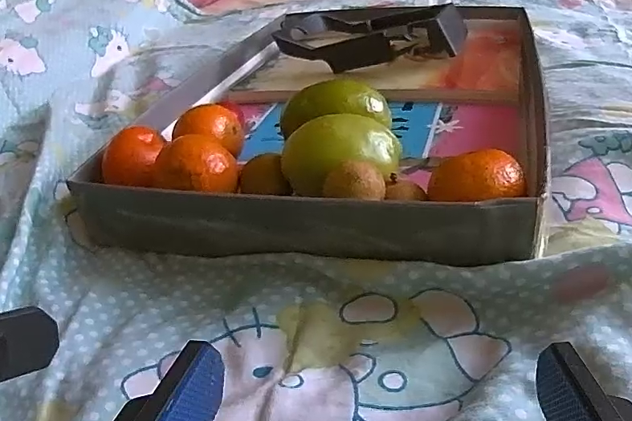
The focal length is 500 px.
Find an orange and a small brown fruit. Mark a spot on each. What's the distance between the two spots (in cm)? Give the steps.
Orange: pixel (484, 172), depth ≈ 17.8 cm
Small brown fruit: pixel (355, 180), depth ≈ 18.1 cm
Difference across the image ≈ 4.7 cm
Depth difference = 18.1 − 17.8 = 0.3 cm
Distance = √(difference across the image² + depth difference²) = √(4.7² + 0.3²) = 4.7 cm
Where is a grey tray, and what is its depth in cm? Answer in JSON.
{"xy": [123, 216], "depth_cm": 20.9}
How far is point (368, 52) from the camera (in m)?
0.329
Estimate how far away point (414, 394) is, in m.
0.149
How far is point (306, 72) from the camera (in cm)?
35.2
